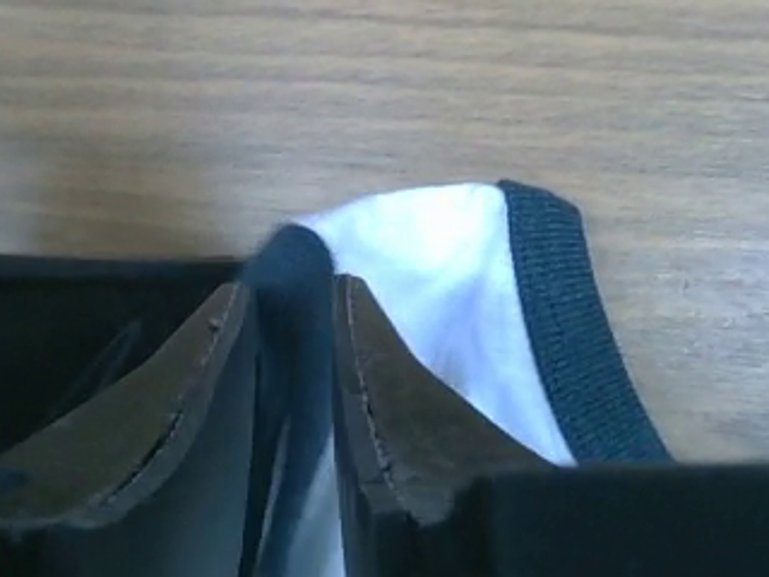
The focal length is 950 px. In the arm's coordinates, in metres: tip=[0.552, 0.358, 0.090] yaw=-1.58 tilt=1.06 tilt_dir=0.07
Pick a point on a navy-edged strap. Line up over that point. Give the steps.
Navy-edged strap: at (599, 414)
Spot straight below the gripper: (310, 307)
Offset right in the image ~ 0.049 m
Offset up in the image ~ -0.020 m
Image right, in the arm's axes = (cos(yaw), sin(yaw)) = (cos(-1.58), sin(-1.58)) = (-0.009, -1.000)
Image up, in the arm's axes = (-sin(yaw), cos(yaw)) = (1.000, -0.009)
Move = offset right * image right + offset up * image up = 0.049 * (-0.009, -1.000) + (-0.020) * (1.000, -0.009) = (-0.020, -0.049) m
Target = tip + move = (0.552, 0.358) + (-0.020, -0.049) = (0.532, 0.309) m
Distance to move = sqrt((-0.020)**2 + (-0.049)**2) = 0.053 m
Lined up already (within 0.02 m)? 0.053 >= 0.02, so no
